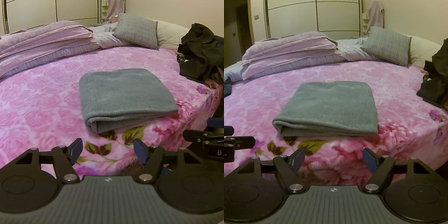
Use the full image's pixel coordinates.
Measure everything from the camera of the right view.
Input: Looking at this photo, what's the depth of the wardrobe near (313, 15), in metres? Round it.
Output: 1.82 m.
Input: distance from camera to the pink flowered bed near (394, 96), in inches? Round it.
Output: Somewhere near 20 in.
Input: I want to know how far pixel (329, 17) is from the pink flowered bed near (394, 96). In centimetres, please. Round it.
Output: They're about 225 cm apart.
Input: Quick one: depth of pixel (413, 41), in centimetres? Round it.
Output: Maybe 91 cm.
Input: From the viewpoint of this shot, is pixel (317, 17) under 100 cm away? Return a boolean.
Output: false
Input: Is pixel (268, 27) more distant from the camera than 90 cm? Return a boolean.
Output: true
